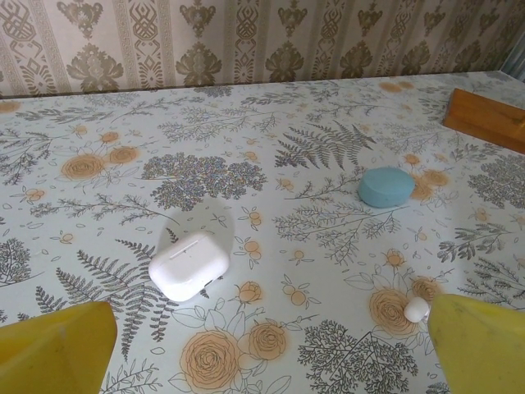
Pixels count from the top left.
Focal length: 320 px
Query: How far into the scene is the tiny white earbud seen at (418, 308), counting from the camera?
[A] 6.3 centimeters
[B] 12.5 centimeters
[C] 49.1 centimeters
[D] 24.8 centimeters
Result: D
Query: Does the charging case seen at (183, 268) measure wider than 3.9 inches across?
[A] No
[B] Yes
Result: A
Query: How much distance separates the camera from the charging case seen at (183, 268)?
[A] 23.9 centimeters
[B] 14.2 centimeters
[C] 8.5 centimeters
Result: A
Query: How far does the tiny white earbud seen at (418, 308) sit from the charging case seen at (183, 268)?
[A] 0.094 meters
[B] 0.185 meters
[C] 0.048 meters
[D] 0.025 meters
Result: B
